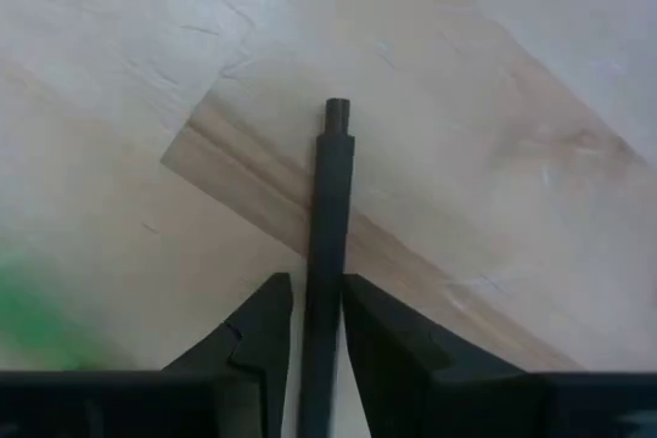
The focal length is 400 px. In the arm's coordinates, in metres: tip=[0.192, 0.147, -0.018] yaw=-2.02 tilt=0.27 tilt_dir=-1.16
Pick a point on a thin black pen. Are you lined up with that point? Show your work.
Thin black pen: pixel (326, 231)
Where the gripper would land: (317, 289)
Error right in the image ≈ 0.001 m
Error up in the image ≈ 0.016 m
Image right, in the arm's axes = (cos(yaw), sin(yaw)) = (cos(-2.02), sin(-2.02)) = (-0.434, -0.901)
Image up, in the arm's axes = (-sin(yaw), cos(yaw)) = (0.901, -0.434)
Move = error right × image right + error up × image up = 0.001 × (-0.434, -0.901) + 0.016 × (0.901, -0.434) = (0.014, -0.008) m
New position = tip + move = (0.192, 0.147) + (0.014, -0.008) = (0.206, 0.139) m
Length of the move = √(0.014² + (-0.008)²) = 0.016 m
Lined up (within 0.02 m)? 0.016 < 0.02, so yes
